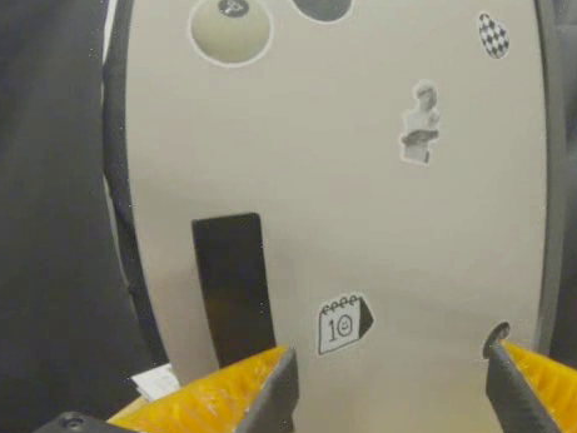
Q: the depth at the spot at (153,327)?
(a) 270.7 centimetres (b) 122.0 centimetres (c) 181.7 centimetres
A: b
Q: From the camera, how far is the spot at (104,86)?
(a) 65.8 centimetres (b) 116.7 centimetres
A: b
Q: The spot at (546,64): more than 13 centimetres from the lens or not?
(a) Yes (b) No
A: a
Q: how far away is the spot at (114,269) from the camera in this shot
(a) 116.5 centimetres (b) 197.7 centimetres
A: a
